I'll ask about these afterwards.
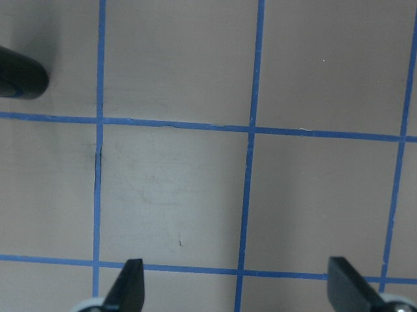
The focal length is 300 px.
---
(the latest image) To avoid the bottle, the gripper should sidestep right.
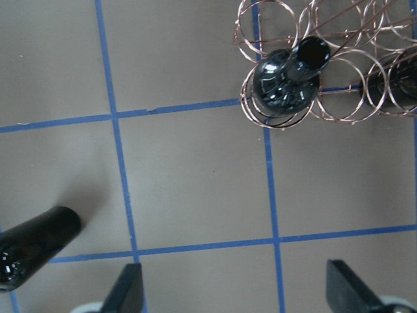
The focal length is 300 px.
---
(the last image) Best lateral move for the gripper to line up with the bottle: left.
